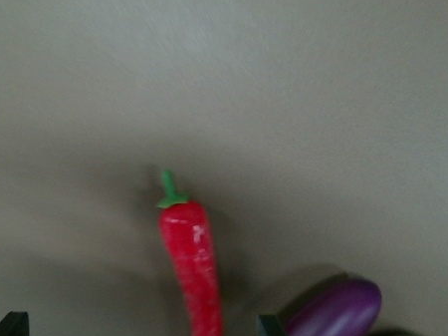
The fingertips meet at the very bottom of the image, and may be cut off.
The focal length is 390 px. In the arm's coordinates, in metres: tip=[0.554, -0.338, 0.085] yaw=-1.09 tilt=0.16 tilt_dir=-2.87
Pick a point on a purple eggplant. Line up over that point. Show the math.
Purple eggplant: pixel (335, 321)
Spot straight below the gripper: (157, 234)
Gap right in the image ≈ 0.108 m
Gap up in the image ≈ -0.043 m
Image right, in the arm's axes = (cos(yaw), sin(yaw)) = (cos(-1.09), sin(-1.09)) = (0.462, -0.887)
Image up, in the arm's axes = (-sin(yaw), cos(yaw)) = (0.887, 0.462)
Move = gap right * image right + gap up * image up = 0.108 * (0.462, -0.887) + (-0.043) * (0.887, 0.462) = (0.012, -0.116) m
Target = tip + move = (0.554, -0.338) + (0.012, -0.116) = (0.566, -0.454) m
Length of the move = sqrt(0.012^2 + (-0.116)^2) = 0.117 m
Lined up before the move (within 0.02 m)? 0.117 >= 0.02, so no
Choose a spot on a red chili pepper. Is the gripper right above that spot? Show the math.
Red chili pepper: pixel (183, 223)
Spot straight below the gripper: (157, 234)
Gap right in the image ≈ 0.017 m
Gap up in the image ≈ 0.016 m
Image right, in the arm's axes = (cos(yaw), sin(yaw)) = (cos(-1.09), sin(-1.09)) = (0.462, -0.887)
Image up, in the arm's axes = (-sin(yaw), cos(yaw)) = (0.887, 0.462)
Move = gap right * image right + gap up * image up = 0.017 * (0.462, -0.887) + 0.016 * (0.887, 0.462) = (0.022, -0.008) m
Target = tip + move = (0.554, -0.338) + (0.022, -0.008) = (0.576, -0.346) m
Length of the move = sqrt(0.022^2 + (-0.008)^2) = 0.023 m
Lined up (within 0.02 m)? 0.023 >= 0.02, so no
